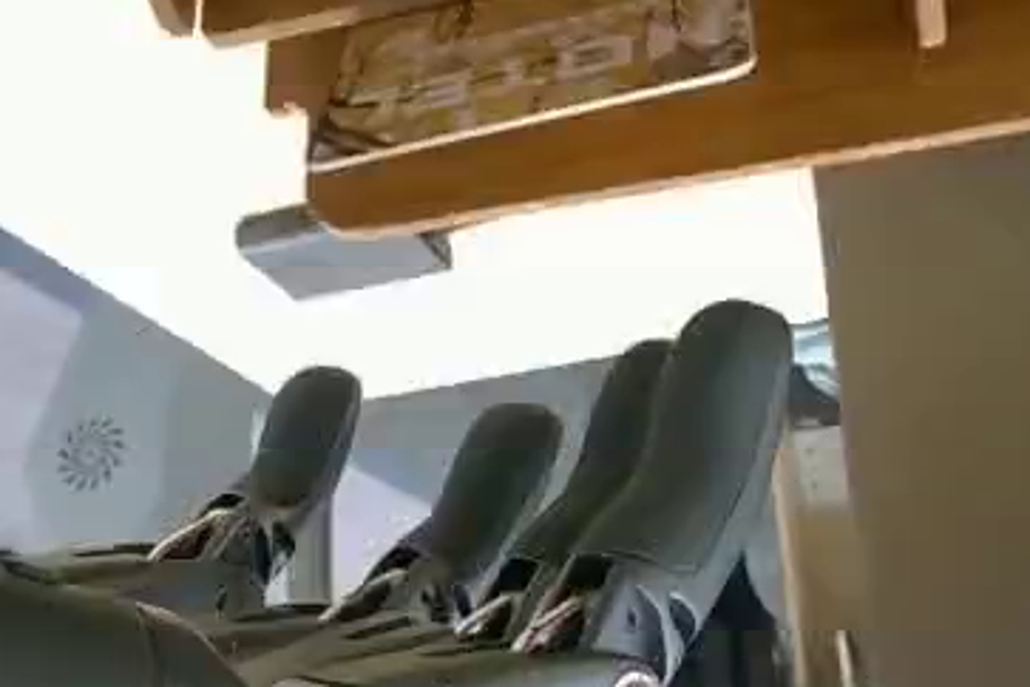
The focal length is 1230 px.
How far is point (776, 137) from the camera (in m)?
0.170
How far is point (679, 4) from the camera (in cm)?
14.6
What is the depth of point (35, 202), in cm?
44.0
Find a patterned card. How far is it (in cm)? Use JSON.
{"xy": [497, 61], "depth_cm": 14.8}
